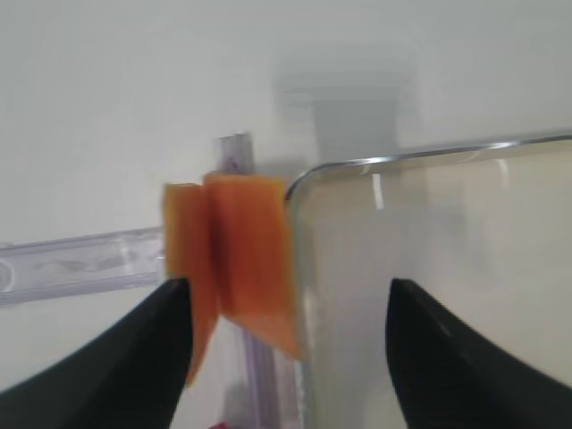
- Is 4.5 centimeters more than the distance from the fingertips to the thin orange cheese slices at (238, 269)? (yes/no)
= no
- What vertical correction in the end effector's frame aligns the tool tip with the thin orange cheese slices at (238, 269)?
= down 4.5 centimeters
